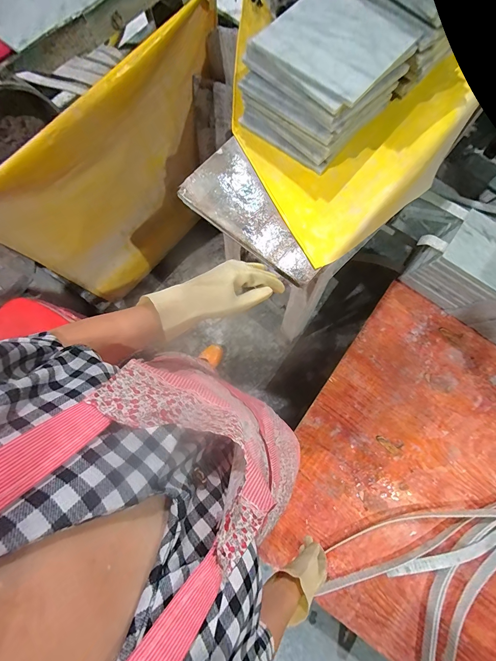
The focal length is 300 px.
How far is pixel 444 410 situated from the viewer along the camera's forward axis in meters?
0.973

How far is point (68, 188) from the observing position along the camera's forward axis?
859mm

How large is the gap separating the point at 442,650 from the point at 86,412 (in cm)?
122.6

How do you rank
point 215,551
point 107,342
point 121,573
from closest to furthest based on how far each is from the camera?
point 121,573
point 215,551
point 107,342

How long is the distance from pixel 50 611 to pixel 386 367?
104.5cm

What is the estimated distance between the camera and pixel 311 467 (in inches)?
36.69

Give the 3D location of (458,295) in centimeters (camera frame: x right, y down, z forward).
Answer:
(68.6, -11.0, 96.2)

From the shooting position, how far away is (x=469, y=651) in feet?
2.616

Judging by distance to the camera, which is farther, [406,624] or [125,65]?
[406,624]

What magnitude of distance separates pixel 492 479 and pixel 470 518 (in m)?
0.141

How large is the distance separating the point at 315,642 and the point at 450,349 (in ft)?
3.770

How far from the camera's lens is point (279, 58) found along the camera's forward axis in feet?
1.606

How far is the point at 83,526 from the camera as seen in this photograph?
154 millimetres

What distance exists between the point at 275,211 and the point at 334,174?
0.477 feet

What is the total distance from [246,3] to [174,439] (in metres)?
0.917

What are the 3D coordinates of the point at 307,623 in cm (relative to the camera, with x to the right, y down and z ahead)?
(22.0, 107.6, 105.5)

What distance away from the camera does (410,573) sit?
83.4 centimetres

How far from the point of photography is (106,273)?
1152 mm

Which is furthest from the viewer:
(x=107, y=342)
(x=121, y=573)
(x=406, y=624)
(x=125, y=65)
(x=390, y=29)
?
(x=406, y=624)

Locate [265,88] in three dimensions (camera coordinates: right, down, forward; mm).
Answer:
(31, -424, 542)

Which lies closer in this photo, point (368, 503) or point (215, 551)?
point (215, 551)

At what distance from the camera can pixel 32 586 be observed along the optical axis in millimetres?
126
